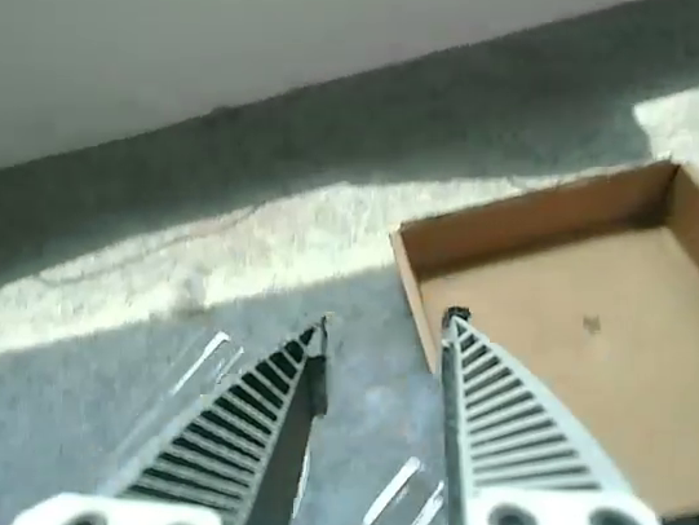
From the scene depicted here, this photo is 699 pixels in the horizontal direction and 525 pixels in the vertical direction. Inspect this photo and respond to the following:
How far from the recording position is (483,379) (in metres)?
0.11

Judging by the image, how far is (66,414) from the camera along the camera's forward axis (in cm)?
31.0

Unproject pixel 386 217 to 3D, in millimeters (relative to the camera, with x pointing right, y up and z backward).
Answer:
(23, 27, -351)

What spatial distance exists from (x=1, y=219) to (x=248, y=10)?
0.23 m

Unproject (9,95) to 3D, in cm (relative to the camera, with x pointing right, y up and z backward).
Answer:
(-23.3, 11.4, -39.6)

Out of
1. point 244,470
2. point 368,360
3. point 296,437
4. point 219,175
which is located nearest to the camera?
point 244,470

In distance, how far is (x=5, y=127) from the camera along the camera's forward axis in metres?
0.41

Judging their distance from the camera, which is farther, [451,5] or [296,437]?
[451,5]

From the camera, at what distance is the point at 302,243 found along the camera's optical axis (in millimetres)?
351

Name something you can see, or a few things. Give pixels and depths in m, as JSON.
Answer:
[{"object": "box", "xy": [563, 327], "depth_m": 0.288}, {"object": "pale wall", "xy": [253, 30], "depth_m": 0.395}]

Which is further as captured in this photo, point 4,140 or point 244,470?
point 4,140

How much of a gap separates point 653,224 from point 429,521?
7.61 inches

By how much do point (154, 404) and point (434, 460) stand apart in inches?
5.75

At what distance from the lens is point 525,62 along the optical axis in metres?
0.41

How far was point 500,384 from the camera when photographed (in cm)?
10.6

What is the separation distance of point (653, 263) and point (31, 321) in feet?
1.15

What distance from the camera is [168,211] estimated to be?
1.267 feet

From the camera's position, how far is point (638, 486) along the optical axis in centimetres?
24.3
